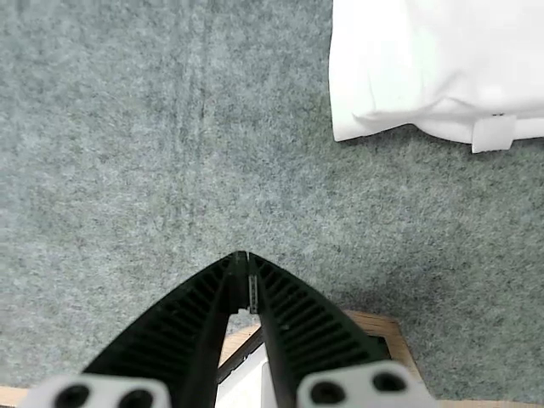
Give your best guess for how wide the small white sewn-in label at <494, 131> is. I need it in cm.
Best guess: 1.8 centimetres.
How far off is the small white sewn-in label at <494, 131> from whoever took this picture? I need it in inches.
Around 6.4 inches.
